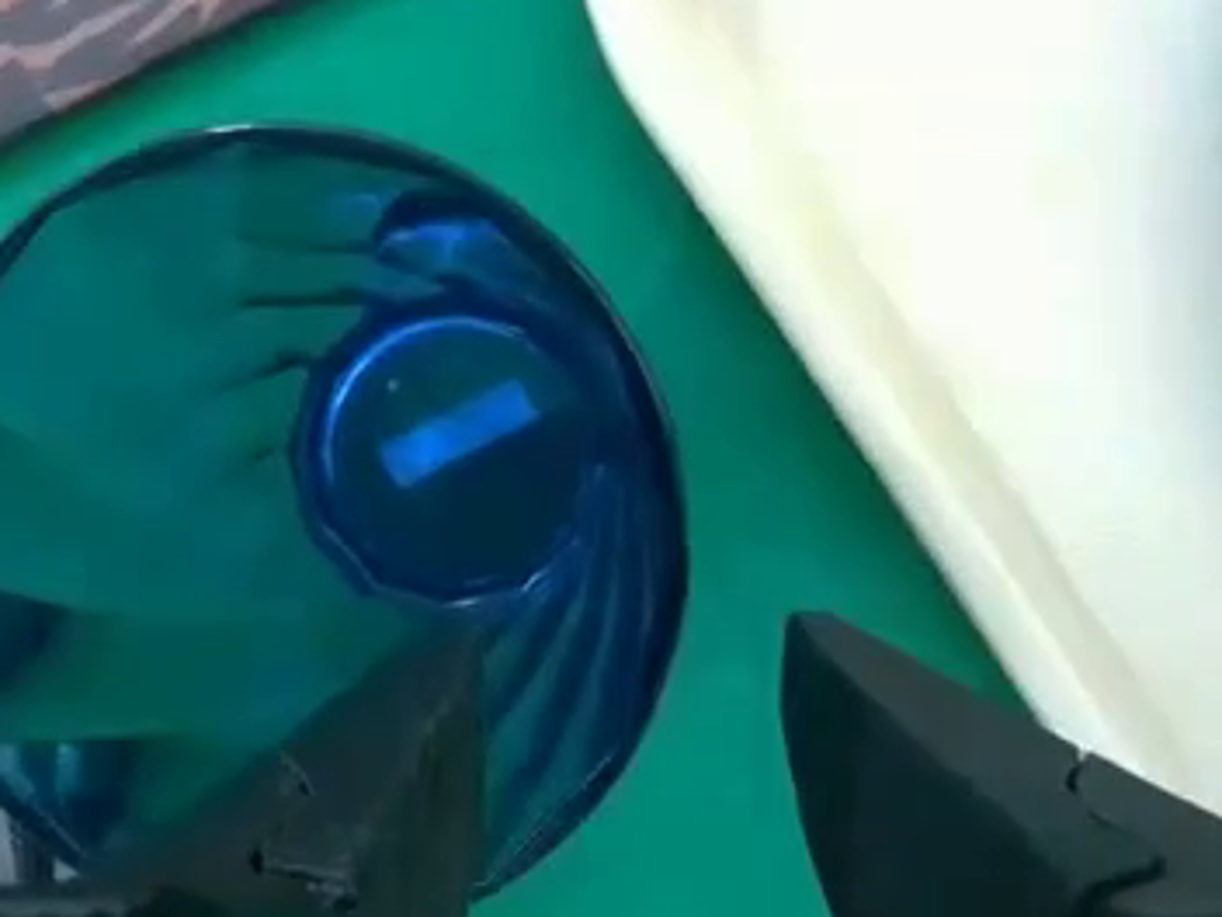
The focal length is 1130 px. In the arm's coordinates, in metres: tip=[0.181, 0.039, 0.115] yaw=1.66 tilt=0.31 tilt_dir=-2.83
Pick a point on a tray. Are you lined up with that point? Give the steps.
Tray: pixel (1001, 43)
Where the gripper would land: (631, 524)
Gap right in the image: about 0.072 m
Gap up in the image: about 0.094 m
Image right, in the arm's axes = (cos(yaw), sin(yaw)) = (cos(1.66), sin(1.66)) = (-0.089, 0.996)
Image up, in the arm's axes = (-sin(yaw), cos(yaw)) = (-0.996, -0.089)
Move = gap right * image right + gap up * image up = 0.072 * (-0.089, 0.996) + 0.094 * (-0.996, -0.089) = (-0.100, 0.063) m
Goal = tip + move = (0.181, 0.039) + (-0.100, 0.063) = (0.081, 0.102) m
Length of the move = sqrt((-0.100)^2 + 0.063^2) = 0.118 m
Lined up (within 0.02 m)? 0.118 >= 0.02, so no
